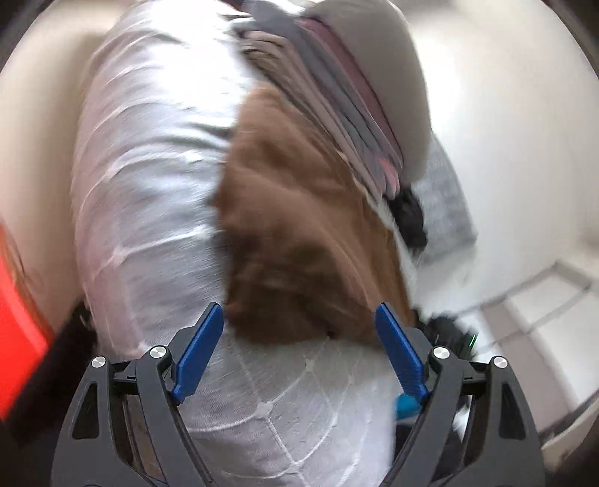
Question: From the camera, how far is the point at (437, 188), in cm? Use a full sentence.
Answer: The distance between the lens and the point at (437, 188) is 181.7 centimeters.

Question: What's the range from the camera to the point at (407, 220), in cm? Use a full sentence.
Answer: The point at (407, 220) is at a depth of 144.1 centimeters.

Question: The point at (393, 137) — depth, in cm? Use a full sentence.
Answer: From the lens, the point at (393, 137) is about 80.3 centimeters away.

